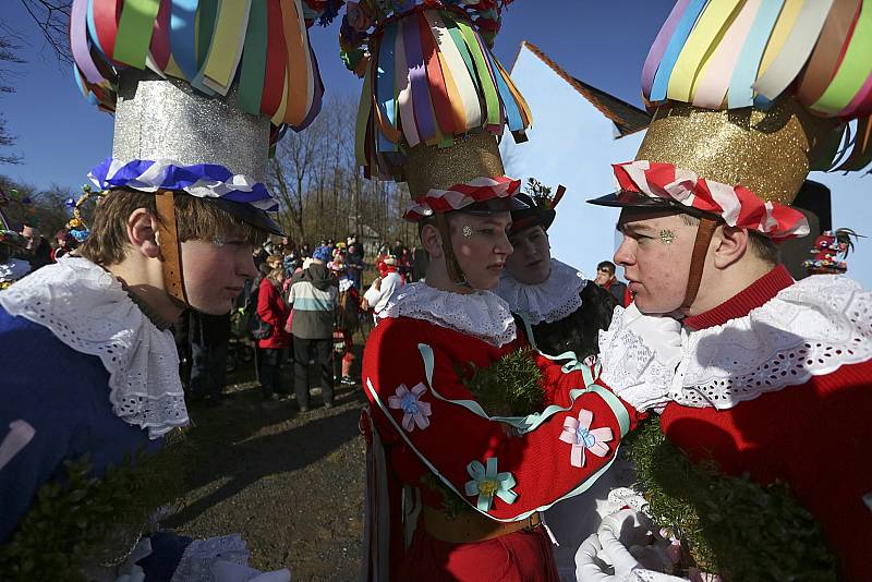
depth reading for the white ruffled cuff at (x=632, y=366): 88 cm.
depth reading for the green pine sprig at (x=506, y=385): 103 cm.
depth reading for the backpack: 373 cm.
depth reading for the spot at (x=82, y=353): 71 cm.
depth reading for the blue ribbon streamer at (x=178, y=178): 81 cm.
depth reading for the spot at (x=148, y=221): 81 cm.
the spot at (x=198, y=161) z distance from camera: 83 cm.
